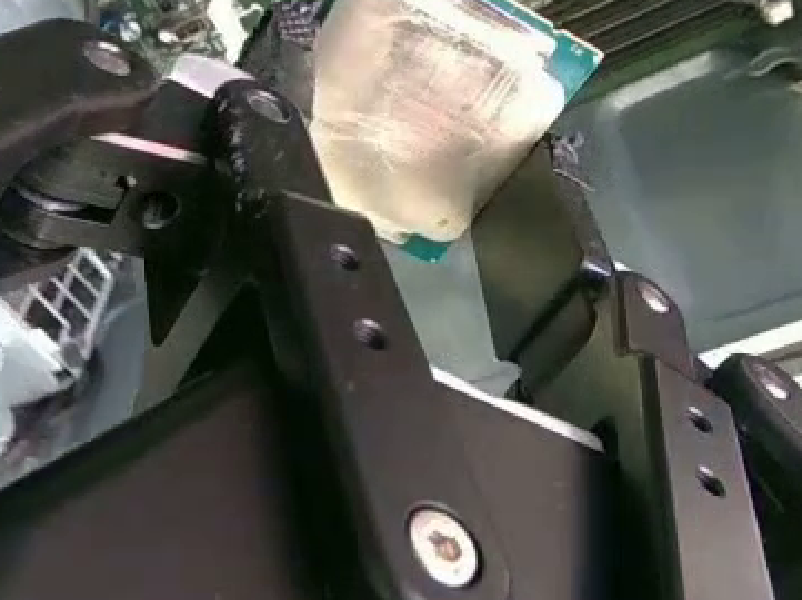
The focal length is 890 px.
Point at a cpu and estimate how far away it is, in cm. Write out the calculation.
Location: (438, 96)
Edges: (315, 41), (519, 159)
Span in pixels = sqrt((519 - 315)^2 + (159 - 41)^2) = 236 px
True span ≈ 4.1 cm
Depth = focal length * true span / span in pixels = 890 * 4.1 / 236 = 15.5 cm
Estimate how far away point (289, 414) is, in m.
0.073
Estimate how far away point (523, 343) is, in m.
0.130
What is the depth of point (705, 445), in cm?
9.0
